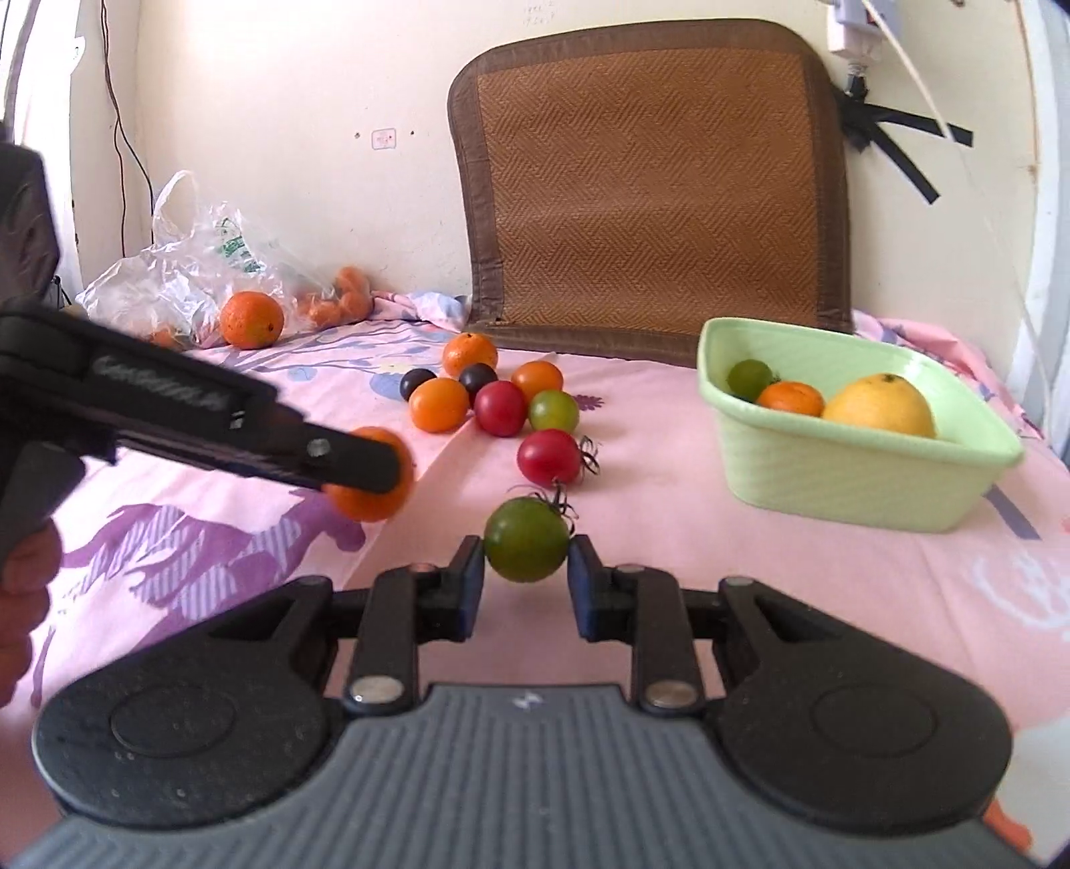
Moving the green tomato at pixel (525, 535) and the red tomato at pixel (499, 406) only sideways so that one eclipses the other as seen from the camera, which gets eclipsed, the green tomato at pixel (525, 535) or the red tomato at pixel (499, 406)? the red tomato
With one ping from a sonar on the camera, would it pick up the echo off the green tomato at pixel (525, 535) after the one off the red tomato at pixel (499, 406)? no
